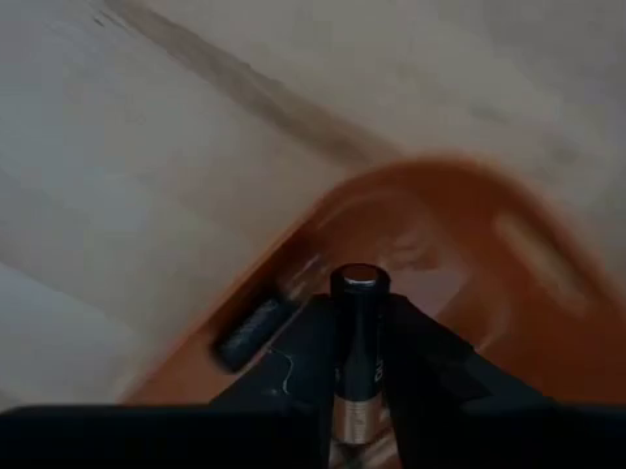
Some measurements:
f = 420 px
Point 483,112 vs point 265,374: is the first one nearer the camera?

nope

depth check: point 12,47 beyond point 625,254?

nope

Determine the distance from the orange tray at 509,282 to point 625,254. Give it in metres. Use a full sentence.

The straight-line distance between the orange tray at 509,282 and point 625,254 is 0.045 m.

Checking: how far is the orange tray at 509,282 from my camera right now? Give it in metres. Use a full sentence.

Relative to the camera, the orange tray at 509,282 sits at a depth of 0.144 m.

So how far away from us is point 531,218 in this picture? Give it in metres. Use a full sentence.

The range from the camera to point 531,218 is 0.141 m.

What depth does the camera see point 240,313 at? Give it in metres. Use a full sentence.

The depth of point 240,313 is 0.142 m.

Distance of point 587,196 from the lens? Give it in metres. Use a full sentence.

From the lens, point 587,196 is about 0.142 m away.

